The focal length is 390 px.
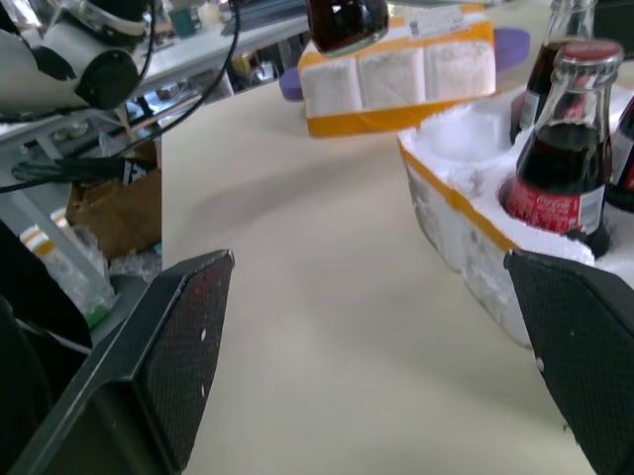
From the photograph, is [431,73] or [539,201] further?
[431,73]

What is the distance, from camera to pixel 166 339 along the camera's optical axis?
6.3 cm

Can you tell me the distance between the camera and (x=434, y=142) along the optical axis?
32.3 centimetres

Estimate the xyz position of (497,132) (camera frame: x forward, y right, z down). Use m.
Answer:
(0.332, 0.157, -0.090)

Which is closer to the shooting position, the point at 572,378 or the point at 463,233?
the point at 572,378

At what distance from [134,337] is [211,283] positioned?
25 millimetres

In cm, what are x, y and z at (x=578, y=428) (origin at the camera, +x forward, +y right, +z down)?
(7.3, 4.9, 3.6)

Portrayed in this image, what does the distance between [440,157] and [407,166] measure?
32 mm

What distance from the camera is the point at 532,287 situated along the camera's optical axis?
3.56 inches

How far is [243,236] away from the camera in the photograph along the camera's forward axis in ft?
1.436

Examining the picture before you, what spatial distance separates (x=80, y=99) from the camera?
1.216ft

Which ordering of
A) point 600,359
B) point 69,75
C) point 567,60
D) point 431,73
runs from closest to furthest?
point 600,359 < point 567,60 < point 69,75 < point 431,73

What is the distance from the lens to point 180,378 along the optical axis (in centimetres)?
6.7

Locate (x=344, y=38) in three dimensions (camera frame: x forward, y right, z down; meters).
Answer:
(0.236, 0.018, -0.121)

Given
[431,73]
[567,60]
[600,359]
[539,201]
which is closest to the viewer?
[600,359]

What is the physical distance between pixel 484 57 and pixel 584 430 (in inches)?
18.90

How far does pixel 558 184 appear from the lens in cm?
22.0

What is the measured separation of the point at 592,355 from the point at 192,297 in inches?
2.87

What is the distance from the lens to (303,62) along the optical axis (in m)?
0.500

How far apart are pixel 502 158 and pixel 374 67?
24.6 centimetres

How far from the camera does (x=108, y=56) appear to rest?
0.356 m

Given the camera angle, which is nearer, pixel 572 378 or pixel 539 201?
pixel 572 378

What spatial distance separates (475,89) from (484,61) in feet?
0.103
